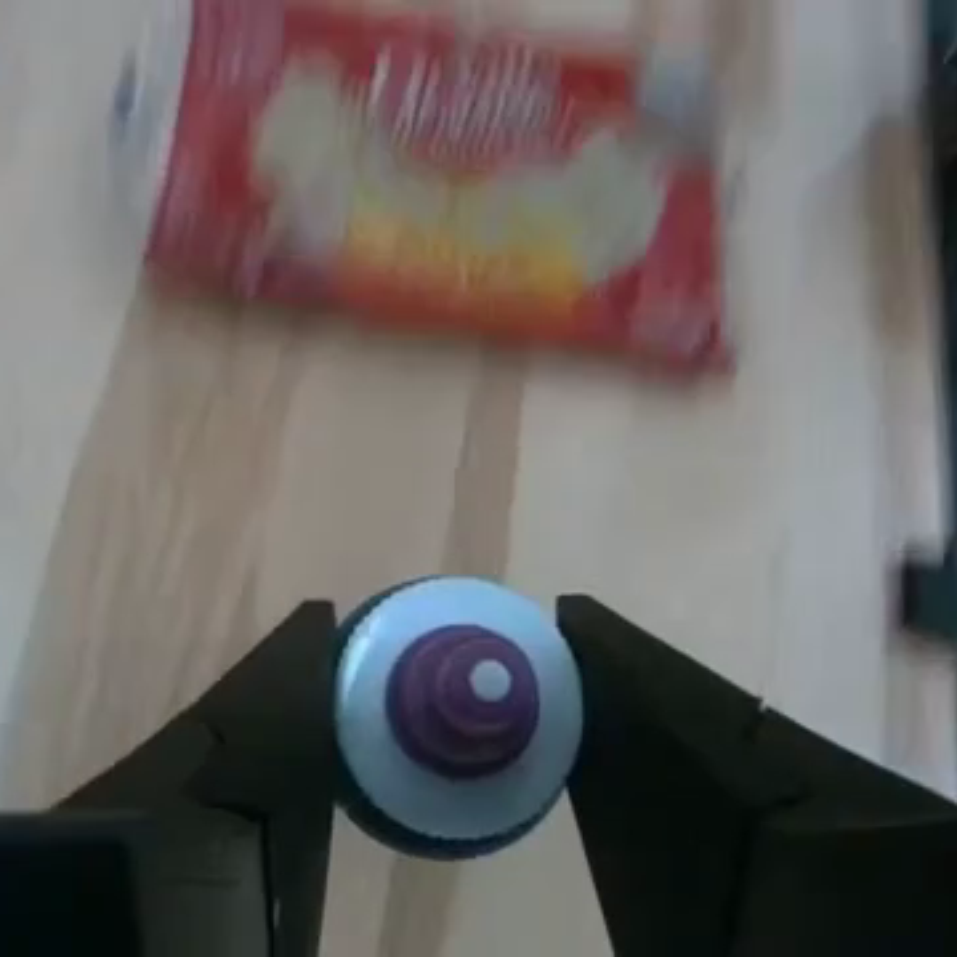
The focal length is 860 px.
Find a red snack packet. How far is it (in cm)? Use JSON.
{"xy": [418, 174], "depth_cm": 23.6}
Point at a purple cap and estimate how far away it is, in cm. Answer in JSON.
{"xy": [461, 681], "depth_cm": 8.2}
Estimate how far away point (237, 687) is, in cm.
7.9
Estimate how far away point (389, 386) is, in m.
0.229
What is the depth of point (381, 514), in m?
0.217
